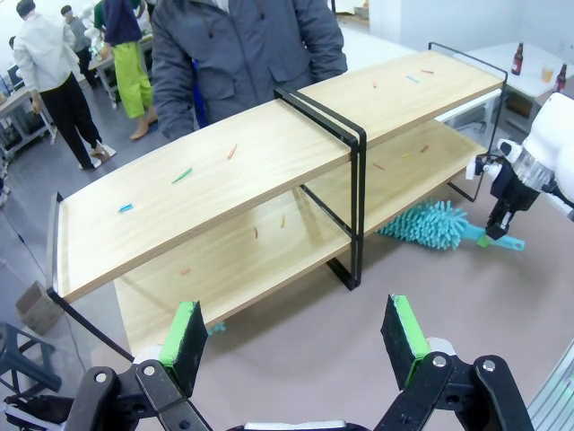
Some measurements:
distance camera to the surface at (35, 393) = 1137 mm
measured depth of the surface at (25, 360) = 1076 mm
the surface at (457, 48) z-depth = 1823 mm
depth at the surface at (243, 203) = 362 mm
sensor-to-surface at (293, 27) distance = 708 mm
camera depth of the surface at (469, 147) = 647 mm
